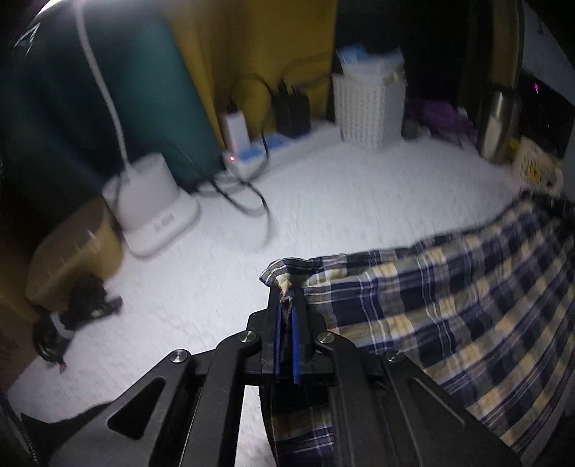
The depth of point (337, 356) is 65 millimetres.
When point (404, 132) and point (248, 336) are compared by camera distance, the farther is point (404, 132).
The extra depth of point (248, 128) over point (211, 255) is 84 millimetres.
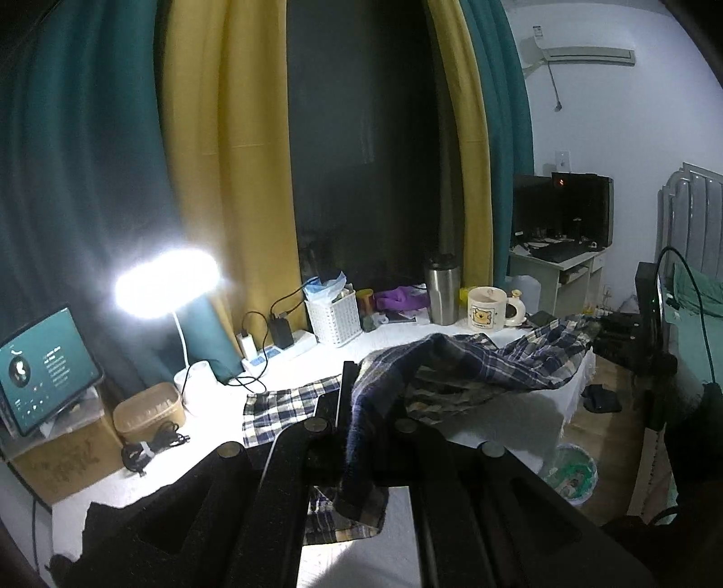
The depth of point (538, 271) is 1101 millimetres.
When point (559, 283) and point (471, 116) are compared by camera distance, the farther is point (559, 283).
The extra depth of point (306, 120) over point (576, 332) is 388 millimetres.
